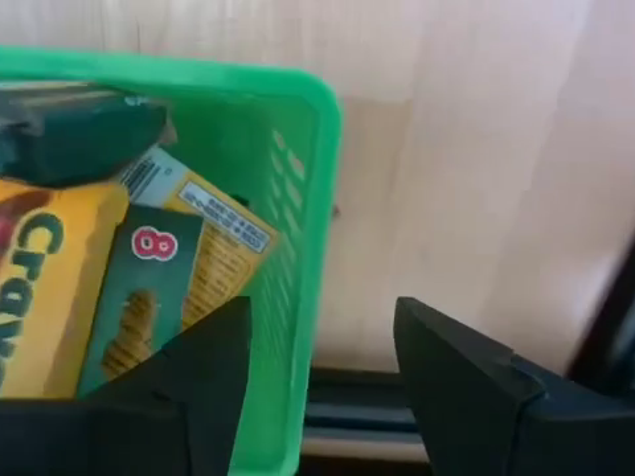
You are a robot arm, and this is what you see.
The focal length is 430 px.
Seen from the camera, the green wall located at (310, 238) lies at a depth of 3.7 inches.
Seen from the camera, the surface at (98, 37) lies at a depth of 4.8 inches.
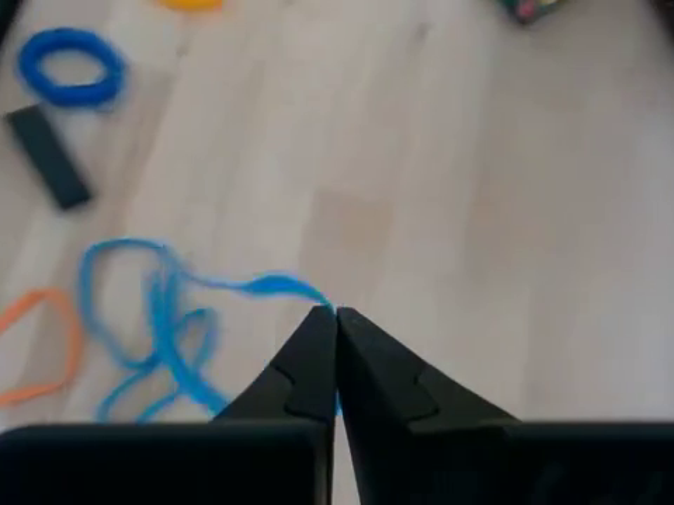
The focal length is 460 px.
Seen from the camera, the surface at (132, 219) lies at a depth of 9.2 inches.
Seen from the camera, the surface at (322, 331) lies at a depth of 3.5 inches.
